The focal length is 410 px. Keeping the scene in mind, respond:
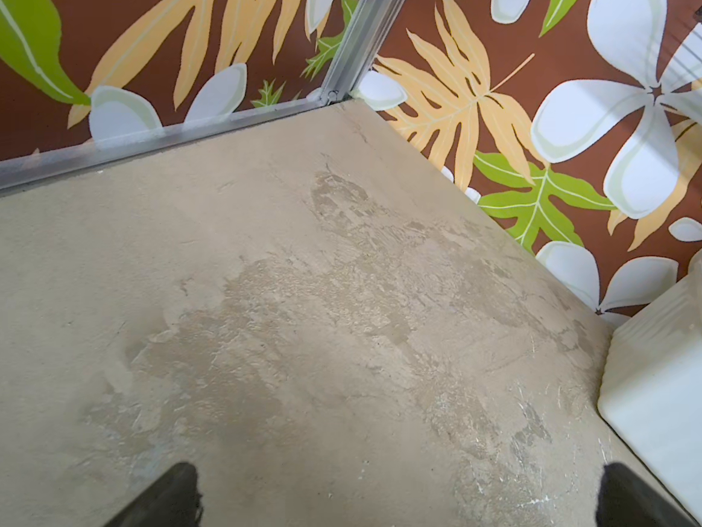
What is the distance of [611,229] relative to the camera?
0.49 metres

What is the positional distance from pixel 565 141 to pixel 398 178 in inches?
8.73

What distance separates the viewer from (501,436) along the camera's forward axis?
0.30 m

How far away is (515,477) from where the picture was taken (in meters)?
0.28

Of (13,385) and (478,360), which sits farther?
(478,360)

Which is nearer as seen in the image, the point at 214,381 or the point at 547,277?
the point at 214,381

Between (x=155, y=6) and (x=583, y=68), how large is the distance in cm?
43.3

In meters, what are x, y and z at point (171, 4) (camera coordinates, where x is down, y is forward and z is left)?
(-0.178, 0.313, 0.129)

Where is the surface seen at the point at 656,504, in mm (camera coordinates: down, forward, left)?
(43, 72, -59)

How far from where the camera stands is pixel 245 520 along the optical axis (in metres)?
0.20

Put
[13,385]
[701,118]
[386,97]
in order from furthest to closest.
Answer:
[386,97], [701,118], [13,385]

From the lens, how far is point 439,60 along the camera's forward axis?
20.51 inches

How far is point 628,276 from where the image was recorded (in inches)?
19.81

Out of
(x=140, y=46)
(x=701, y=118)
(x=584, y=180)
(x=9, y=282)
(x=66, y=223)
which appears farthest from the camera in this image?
(x=584, y=180)

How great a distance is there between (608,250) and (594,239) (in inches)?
0.85

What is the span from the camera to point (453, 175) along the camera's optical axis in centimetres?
57.5

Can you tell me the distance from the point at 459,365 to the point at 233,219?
0.679 ft

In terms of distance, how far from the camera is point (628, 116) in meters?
0.43

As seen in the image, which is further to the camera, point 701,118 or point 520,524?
point 701,118

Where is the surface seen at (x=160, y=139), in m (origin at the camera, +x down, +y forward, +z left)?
(-0.107, 0.394, 0.171)

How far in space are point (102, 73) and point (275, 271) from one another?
181mm

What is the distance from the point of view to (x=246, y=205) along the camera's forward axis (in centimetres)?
32.6

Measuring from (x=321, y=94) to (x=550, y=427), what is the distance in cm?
48.6
